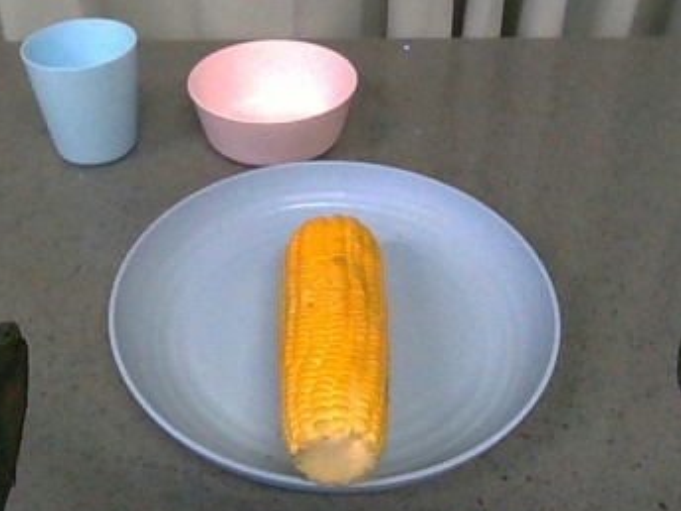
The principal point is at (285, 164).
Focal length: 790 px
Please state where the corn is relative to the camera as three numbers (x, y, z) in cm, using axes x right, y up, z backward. (2.2, -6.7, -34.4)
